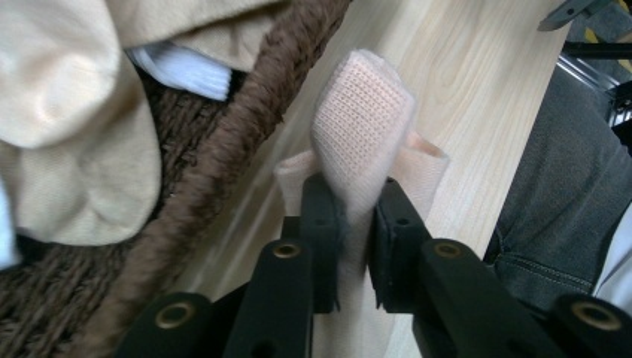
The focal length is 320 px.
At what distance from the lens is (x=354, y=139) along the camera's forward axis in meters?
0.090

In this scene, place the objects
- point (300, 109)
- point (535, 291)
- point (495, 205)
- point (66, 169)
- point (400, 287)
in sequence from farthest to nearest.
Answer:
point (535, 291)
point (495, 205)
point (300, 109)
point (66, 169)
point (400, 287)

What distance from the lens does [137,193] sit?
148 mm

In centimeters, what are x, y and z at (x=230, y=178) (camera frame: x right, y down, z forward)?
(-1.8, 0.0, 7.0)

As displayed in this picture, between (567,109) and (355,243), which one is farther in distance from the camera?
(567,109)

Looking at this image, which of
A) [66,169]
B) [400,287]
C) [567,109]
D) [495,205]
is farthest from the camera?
[567,109]

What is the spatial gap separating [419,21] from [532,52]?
9.4 centimetres

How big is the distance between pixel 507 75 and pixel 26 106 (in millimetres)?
279

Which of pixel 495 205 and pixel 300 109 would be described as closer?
pixel 300 109

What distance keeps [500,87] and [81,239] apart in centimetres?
26.3

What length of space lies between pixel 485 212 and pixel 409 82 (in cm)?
9.6

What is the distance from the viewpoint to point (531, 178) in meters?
0.313

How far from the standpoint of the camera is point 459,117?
0.212 meters

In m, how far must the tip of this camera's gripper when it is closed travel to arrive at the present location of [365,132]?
0.030

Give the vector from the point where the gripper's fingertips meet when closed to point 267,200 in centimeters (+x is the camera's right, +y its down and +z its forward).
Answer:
(-3.6, 0.5, 6.1)

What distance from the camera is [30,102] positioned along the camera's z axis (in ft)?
0.449

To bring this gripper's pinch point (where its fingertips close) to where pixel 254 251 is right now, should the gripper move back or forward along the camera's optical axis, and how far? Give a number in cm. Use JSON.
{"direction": "forward", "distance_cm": 5.6}

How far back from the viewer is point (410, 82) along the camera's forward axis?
207mm

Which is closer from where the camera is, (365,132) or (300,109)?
(365,132)

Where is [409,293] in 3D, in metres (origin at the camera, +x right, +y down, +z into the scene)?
(0.024, 0.028, 0.080)

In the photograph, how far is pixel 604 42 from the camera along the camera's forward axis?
1.128 metres

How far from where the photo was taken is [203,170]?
0.065 meters

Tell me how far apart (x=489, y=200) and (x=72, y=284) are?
0.761 ft

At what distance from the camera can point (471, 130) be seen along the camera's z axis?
0.697 ft

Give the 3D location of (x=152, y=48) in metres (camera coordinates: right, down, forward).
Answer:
(-0.079, -0.063, 0.156)

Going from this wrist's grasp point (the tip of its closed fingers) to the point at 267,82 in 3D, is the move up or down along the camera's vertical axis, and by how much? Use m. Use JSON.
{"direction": "up", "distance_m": 0.027}

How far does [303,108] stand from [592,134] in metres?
0.305
